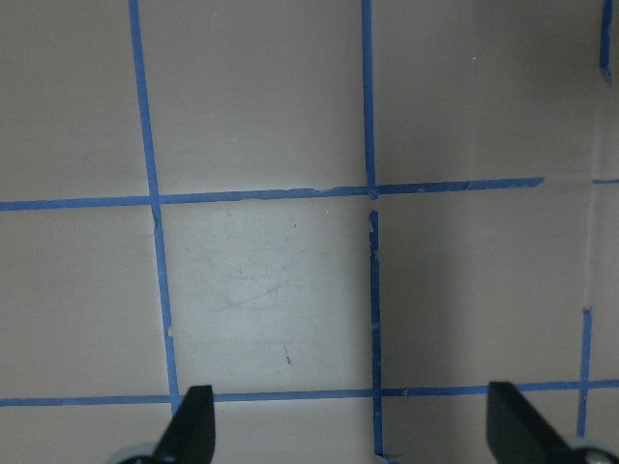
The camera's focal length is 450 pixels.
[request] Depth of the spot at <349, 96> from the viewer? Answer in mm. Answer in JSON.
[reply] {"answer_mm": 466}
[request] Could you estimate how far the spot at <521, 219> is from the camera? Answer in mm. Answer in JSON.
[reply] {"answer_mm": 484}
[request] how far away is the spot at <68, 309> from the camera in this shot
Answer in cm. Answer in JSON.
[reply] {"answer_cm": 51.1}
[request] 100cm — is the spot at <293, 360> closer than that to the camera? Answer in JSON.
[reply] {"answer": true}
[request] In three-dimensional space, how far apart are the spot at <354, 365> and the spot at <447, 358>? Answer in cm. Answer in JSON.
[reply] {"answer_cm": 10.6}
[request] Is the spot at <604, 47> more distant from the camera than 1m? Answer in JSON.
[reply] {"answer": false}
